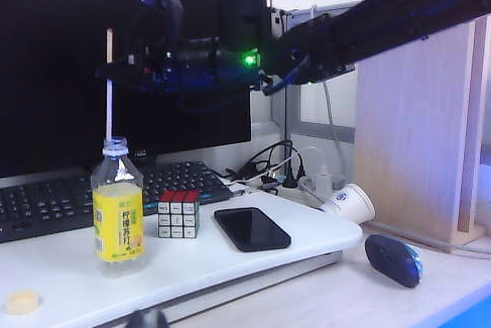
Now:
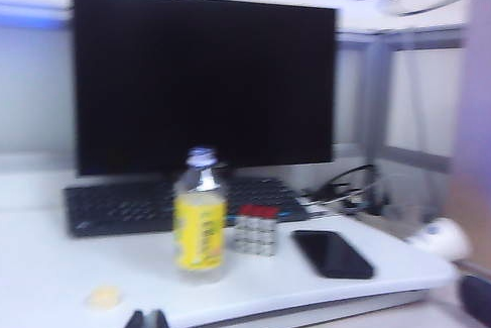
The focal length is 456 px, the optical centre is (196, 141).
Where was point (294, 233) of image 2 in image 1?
[216, 213]
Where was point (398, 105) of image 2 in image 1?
hidden
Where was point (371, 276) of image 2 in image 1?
[289, 245]
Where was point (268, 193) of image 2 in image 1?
[190, 177]
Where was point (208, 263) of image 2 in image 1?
[130, 253]
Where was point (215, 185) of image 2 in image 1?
[133, 174]
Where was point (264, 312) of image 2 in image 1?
[189, 293]
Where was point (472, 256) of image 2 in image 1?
[376, 217]
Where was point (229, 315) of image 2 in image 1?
[154, 301]
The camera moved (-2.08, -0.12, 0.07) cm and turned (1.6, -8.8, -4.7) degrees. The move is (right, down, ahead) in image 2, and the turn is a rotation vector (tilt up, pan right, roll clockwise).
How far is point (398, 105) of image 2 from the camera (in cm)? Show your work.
Same point in image 1: hidden, so can't triangulate
Depth by eye ≈ 113.9 cm
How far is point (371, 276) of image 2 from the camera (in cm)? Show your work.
Same point in image 1: (289, 245)
Lens distortion: small
With the camera's turn undone = (289, 245) rotated by (-1.6, 8.8, 4.7) degrees = (356, 274)
Shift in x = 356 − 371 = -15 px
Pixels from centre = 356 − 196 = 160 px
Depth = (focal length × move right − pixels from centre × move ahead) / shift = (456 × (-2.08) − 160 × 0.07) / (-15) = (-948.48 − 11.2) / (-15) = -959.68 / (-15) = 64.0 cm
